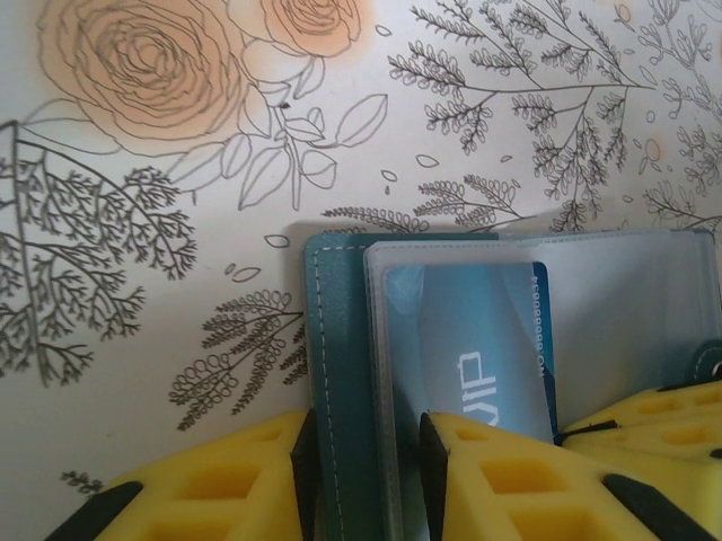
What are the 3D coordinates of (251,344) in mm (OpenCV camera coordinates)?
(-24, 16, 93)

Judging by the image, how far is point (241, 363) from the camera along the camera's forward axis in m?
0.09

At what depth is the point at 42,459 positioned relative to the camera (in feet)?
0.25

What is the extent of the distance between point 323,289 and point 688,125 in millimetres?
180

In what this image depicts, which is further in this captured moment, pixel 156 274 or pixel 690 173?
pixel 690 173

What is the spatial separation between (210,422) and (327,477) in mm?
27

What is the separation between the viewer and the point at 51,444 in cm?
7.6

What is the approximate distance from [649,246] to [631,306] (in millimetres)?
24

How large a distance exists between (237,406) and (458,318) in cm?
5.3

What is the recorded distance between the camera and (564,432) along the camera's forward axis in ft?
0.39

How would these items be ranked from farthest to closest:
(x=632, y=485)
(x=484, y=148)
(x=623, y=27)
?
1. (x=623, y=27)
2. (x=484, y=148)
3. (x=632, y=485)

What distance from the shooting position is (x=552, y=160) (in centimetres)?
14.2

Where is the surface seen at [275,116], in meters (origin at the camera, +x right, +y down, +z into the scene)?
(-0.021, -0.036, 0.102)

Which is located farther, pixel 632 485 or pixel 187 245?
pixel 187 245

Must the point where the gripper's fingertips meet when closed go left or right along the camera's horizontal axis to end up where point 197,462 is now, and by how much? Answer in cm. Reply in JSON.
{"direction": "left", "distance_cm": 2.8}

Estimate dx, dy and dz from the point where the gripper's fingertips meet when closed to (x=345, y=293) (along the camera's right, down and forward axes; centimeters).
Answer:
(-0.6, -2.9, 0.2)

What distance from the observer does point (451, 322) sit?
10.3cm

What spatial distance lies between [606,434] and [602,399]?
0.064 ft

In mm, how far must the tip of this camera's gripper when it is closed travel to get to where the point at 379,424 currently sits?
2

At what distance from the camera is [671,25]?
0.18 metres

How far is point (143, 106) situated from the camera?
0.09m

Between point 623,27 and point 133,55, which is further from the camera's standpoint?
point 623,27

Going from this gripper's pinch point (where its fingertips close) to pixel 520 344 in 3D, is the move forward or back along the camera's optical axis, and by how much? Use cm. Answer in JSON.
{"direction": "forward", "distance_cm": 1.9}

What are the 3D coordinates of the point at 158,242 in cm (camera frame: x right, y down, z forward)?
(-4.1, -0.6, 8.8)

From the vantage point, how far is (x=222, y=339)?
9.1cm

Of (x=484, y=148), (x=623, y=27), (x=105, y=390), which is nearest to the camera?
(x=105, y=390)
